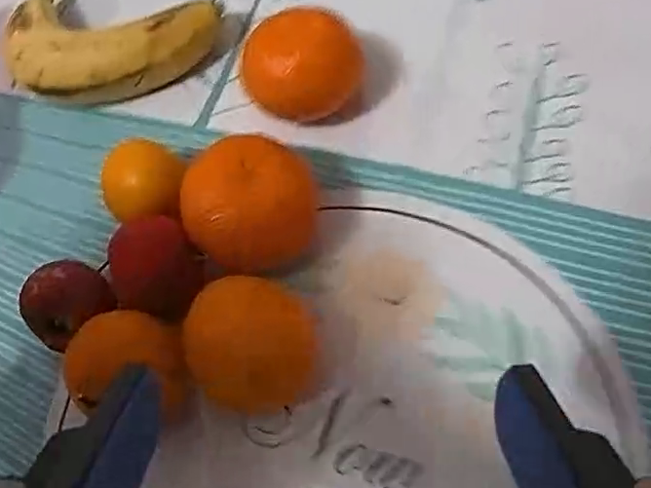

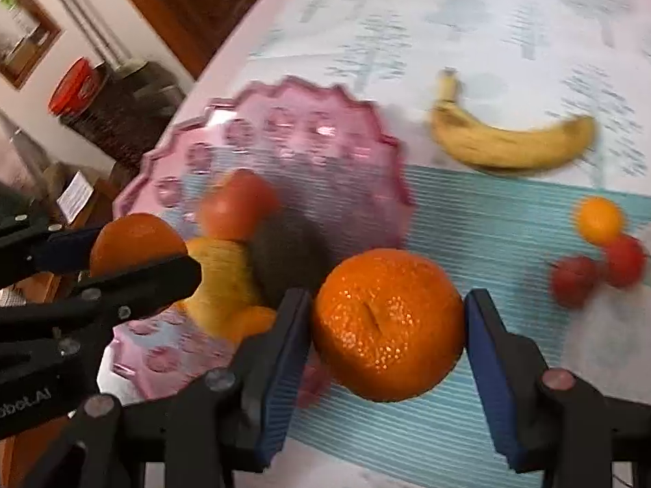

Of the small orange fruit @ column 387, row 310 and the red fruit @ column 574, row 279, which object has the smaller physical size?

the red fruit

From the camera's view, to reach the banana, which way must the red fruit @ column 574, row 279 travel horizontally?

left

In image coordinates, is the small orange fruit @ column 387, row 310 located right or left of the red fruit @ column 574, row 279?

left

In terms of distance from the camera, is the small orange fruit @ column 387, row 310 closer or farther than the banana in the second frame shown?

closer

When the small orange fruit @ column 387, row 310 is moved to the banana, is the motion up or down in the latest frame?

up

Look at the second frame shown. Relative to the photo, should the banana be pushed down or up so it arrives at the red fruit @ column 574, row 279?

down

